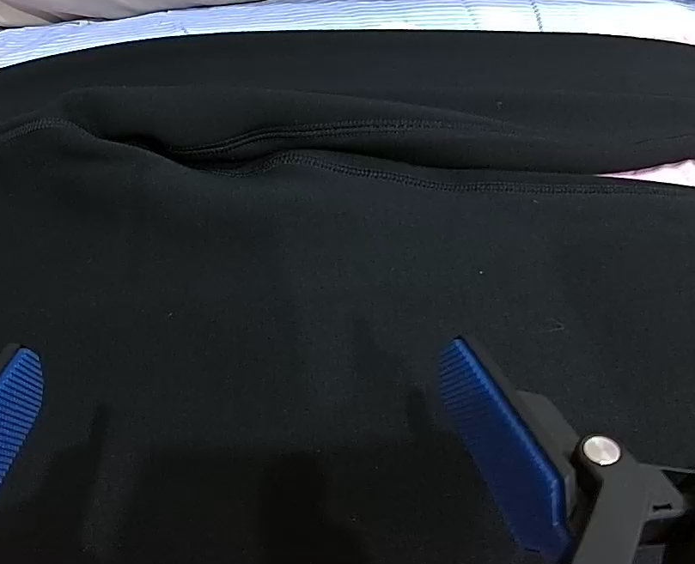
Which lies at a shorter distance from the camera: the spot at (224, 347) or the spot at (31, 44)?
spot at (224, 347)
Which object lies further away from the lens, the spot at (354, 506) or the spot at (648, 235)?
spot at (648, 235)
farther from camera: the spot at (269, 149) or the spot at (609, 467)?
spot at (269, 149)
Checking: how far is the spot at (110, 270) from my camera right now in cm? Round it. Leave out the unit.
20
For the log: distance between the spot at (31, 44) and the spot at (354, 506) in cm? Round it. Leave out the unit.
52
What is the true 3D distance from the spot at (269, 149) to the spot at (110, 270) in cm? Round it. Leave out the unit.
9
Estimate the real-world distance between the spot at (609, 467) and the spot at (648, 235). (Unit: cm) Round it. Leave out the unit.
16
